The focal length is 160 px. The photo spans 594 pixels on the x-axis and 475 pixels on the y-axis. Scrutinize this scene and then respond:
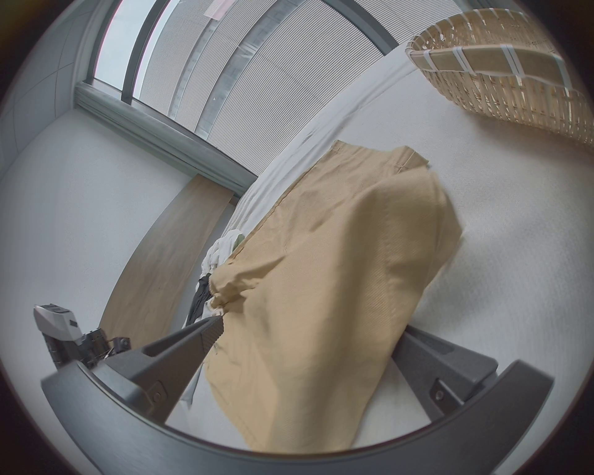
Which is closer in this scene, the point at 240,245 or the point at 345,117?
the point at 345,117

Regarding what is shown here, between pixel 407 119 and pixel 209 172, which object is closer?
pixel 407 119

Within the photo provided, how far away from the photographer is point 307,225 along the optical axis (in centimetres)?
20.0

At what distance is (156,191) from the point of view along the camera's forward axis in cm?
100.5

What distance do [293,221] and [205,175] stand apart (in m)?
1.408

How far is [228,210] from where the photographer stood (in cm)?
138.9

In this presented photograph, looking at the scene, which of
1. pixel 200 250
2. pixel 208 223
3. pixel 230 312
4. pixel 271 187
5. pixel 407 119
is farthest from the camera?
pixel 208 223

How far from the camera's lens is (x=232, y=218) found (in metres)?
1.130

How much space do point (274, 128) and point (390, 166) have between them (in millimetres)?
1189

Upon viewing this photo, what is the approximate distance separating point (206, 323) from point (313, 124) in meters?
0.817

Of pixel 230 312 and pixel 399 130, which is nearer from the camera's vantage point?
pixel 399 130

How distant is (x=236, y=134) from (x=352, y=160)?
1.199 metres

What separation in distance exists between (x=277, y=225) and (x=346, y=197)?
7.25 inches

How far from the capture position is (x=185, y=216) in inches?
40.52

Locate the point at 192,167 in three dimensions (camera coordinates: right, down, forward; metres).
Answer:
(-0.913, -0.615, 1.185)

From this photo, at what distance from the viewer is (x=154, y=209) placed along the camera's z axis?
0.948 metres

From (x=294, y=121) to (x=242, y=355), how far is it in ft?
4.128

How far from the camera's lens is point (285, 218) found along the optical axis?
0.311m

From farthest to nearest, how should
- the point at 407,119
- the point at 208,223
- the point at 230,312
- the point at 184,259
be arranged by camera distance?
the point at 208,223, the point at 184,259, the point at 230,312, the point at 407,119

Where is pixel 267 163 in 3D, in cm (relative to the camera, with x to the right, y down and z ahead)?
(-23.0, -59.0, 119.1)

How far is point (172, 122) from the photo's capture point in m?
0.983

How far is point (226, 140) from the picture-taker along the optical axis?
3.572 feet

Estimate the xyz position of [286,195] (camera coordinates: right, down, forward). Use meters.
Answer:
(-0.024, -0.098, 0.364)
